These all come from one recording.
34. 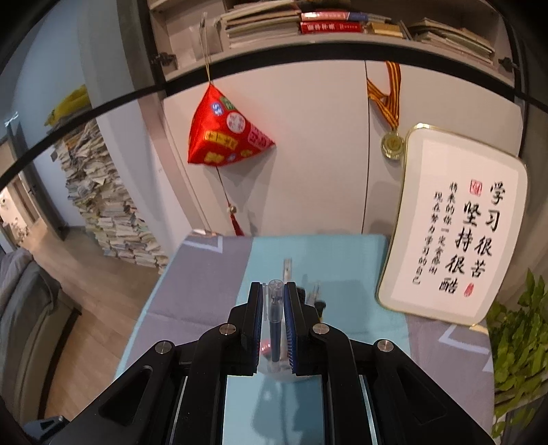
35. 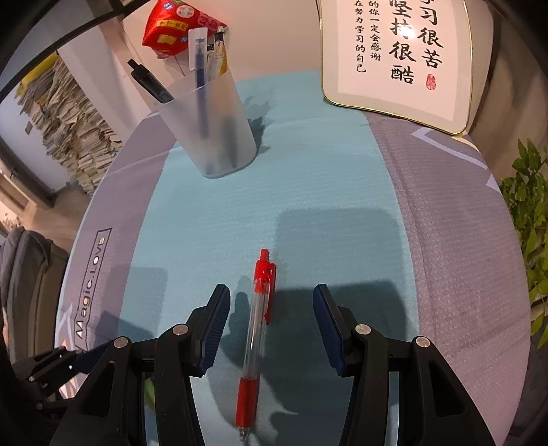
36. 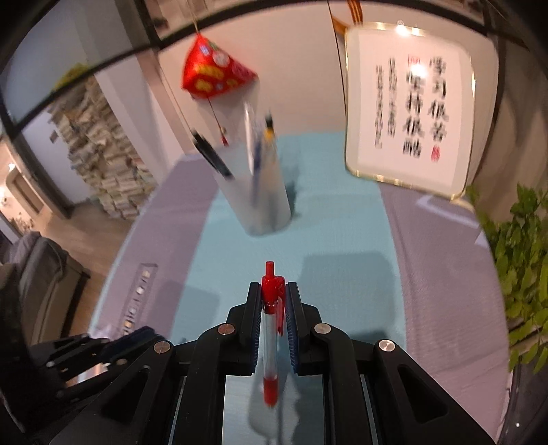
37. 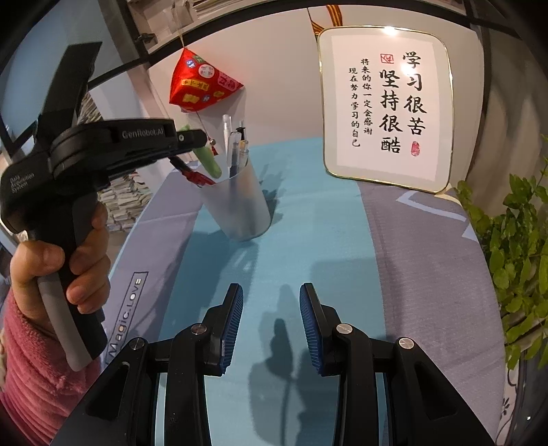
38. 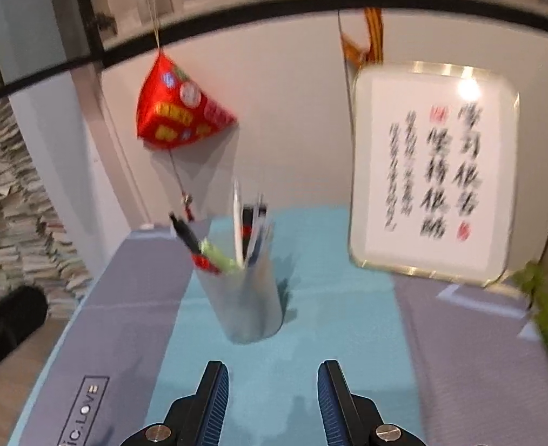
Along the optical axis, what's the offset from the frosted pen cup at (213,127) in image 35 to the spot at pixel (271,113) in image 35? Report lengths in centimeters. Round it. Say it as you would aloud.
nine centimetres
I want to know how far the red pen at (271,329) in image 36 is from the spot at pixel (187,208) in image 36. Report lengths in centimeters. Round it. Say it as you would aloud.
twenty-eight centimetres
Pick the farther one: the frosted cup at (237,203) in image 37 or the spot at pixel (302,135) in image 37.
the spot at pixel (302,135) in image 37
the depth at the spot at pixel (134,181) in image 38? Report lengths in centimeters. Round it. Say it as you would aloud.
seventy-eight centimetres
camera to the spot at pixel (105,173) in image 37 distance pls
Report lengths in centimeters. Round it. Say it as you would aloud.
nine centimetres
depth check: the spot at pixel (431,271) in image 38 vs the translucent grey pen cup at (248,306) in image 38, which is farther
the spot at pixel (431,271) in image 38
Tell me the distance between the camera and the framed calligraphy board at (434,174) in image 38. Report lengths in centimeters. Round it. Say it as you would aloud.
thirty-four centimetres
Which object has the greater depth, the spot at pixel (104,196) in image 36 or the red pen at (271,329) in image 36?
the spot at pixel (104,196) in image 36
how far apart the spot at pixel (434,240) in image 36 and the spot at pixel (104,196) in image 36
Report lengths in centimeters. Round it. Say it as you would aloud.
one hundred seventy-four centimetres
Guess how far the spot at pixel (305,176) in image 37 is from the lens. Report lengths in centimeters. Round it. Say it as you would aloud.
thirty-two centimetres
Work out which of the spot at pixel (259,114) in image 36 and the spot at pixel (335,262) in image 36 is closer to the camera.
the spot at pixel (335,262) in image 36
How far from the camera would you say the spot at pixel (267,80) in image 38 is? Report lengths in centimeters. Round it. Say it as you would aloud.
sixty-two centimetres
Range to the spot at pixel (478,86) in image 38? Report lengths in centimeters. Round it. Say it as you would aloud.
thirty centimetres
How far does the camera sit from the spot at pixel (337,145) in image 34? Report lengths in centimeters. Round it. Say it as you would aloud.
forty-five centimetres
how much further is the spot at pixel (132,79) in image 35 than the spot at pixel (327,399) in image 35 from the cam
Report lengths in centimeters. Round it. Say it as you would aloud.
thirty centimetres
